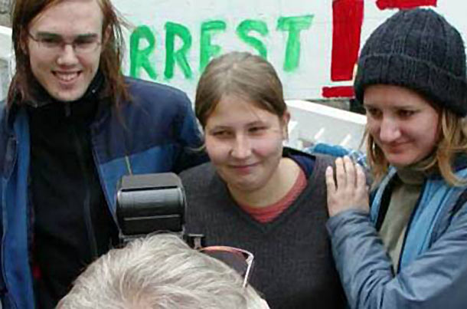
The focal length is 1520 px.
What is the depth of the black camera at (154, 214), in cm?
214.3
